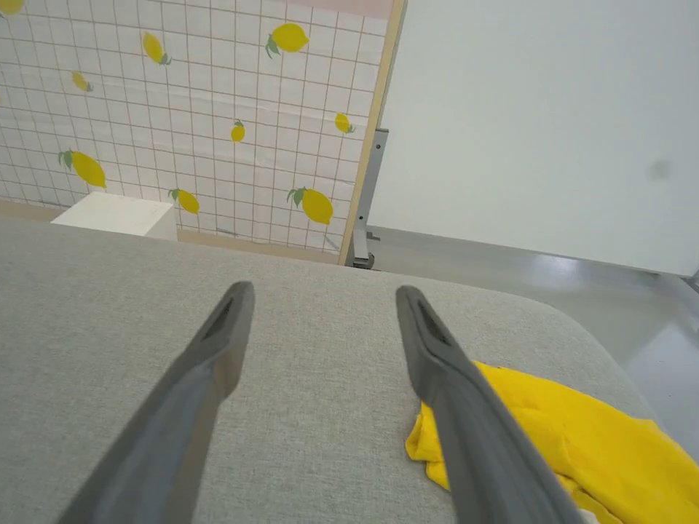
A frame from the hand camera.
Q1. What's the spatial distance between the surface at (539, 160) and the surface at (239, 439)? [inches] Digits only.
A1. 41.3

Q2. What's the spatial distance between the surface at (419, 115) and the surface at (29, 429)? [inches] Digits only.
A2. 38.0

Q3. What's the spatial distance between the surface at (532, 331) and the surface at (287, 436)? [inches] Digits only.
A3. 11.9

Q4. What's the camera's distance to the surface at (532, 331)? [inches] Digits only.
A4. 16.4

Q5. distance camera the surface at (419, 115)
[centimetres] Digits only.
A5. 94.7

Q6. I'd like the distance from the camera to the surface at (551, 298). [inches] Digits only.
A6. 45.5

